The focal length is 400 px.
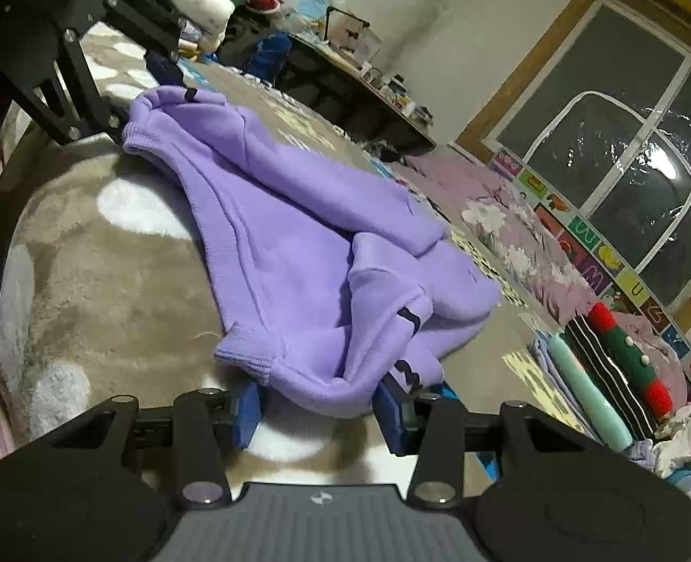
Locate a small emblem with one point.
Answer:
[318, 498]

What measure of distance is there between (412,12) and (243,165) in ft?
8.125

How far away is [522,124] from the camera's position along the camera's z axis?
1854 millimetres

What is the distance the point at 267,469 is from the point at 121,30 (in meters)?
0.259

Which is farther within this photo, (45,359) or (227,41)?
(227,41)

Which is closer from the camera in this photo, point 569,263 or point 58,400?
point 58,400

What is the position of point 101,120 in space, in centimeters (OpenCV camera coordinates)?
(-13.7, -9.2, 18.1)

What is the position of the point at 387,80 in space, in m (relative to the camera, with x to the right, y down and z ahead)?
(0.280, -1.266, 2.270)

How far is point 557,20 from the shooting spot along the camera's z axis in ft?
5.559

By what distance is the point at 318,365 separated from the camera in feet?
0.502

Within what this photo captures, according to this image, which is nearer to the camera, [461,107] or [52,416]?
[52,416]

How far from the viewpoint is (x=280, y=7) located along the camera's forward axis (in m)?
1.256

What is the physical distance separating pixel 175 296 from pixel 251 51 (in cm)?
138.5

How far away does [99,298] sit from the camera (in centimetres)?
14.0

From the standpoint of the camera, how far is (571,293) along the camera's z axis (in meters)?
1.374

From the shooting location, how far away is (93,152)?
0.634ft

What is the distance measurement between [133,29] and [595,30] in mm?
2490

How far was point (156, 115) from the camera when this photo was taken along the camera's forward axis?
210 mm
